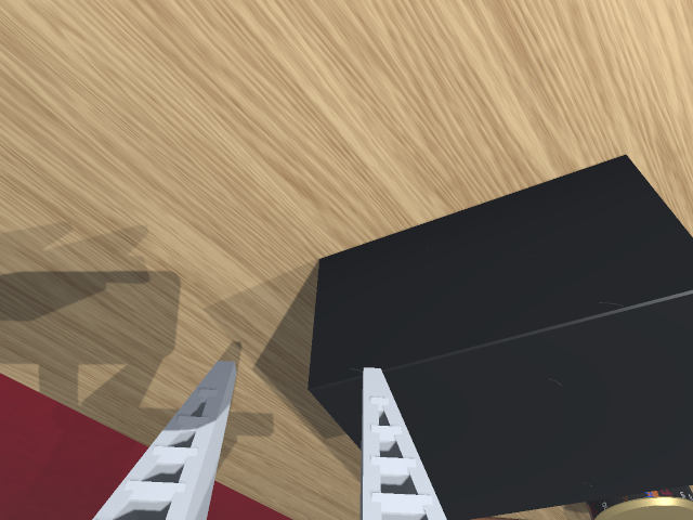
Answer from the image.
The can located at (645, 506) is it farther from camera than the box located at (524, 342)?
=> Yes.
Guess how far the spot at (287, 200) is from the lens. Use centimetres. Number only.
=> 25.5
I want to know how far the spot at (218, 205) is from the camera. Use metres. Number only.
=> 0.258
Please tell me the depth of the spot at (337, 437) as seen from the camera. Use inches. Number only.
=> 16.1
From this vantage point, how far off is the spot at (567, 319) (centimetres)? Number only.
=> 18.5
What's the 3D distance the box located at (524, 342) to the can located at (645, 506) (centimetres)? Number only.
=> 32.0
